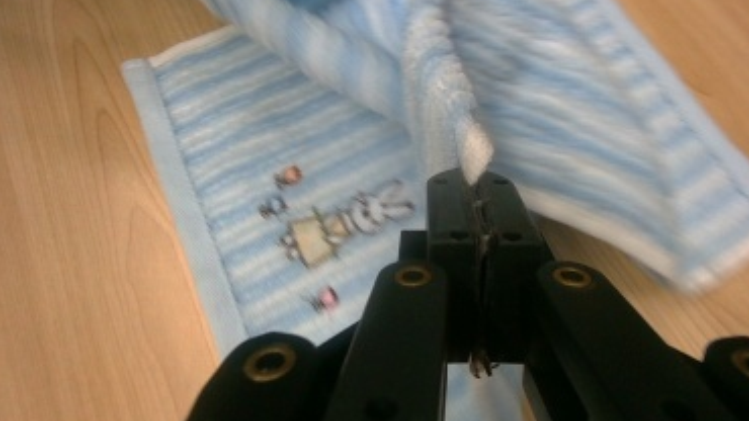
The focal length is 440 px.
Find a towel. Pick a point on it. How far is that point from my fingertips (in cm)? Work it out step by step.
Where the fingertips would meet: at (457, 213), depth ~ 11.2 cm
Towel: at (559, 67), depth ~ 22.7 cm
Forward = object depth - fingertip depth = 22.7 - 11.2 = 11.5 cm
Right of the fingertips ~ 6.2 cm
Down from the fingertips ~ -6.9 cm
Straight-line distance = sqrt(forward**2 + right**2 + down**2) = sqrt(11.5**2 + 6.2**2 + (-6.9)**2) = 14.8 cm
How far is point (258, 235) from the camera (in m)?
0.204
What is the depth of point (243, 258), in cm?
20.1
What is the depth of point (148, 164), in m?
0.215
